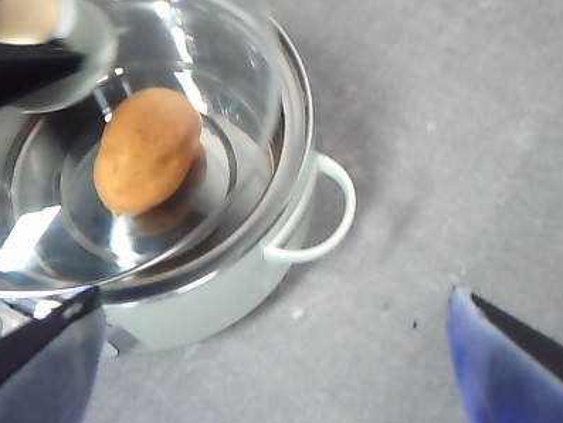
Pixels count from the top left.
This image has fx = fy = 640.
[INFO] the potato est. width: 2.4 inches
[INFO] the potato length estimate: 3.6 inches
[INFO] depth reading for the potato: 16.3 inches
